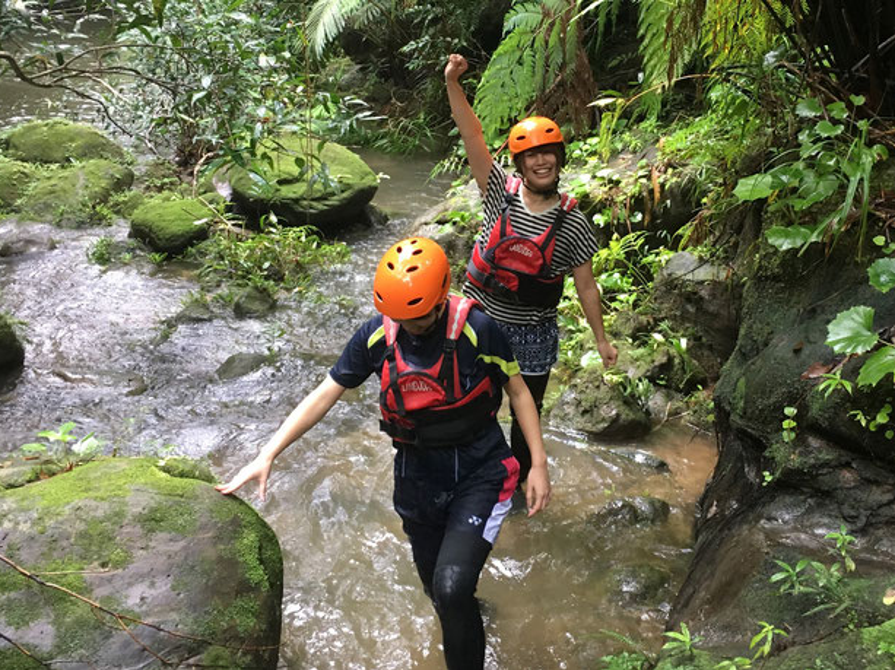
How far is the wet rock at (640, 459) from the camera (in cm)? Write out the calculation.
Endpoints: (611, 449), (669, 469)
Real size ≈ 38.6 cm
Size in the image = √((669 - 611)² + (469 - 449)²) = 61 px
Focal length ≈ 730 px
Depth = focal length × real size / size in the image = 730 × 38.6 / 61 = 461.9 cm
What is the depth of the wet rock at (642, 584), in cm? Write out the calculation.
Endpoints: (613, 581), (670, 581)
Real size ≈ 26.8 cm
Size in the image = 670 - 613 = 57 px
Depth = focal length × real size / size in the image = 730 × 26.8 / 57 = 343.2 cm
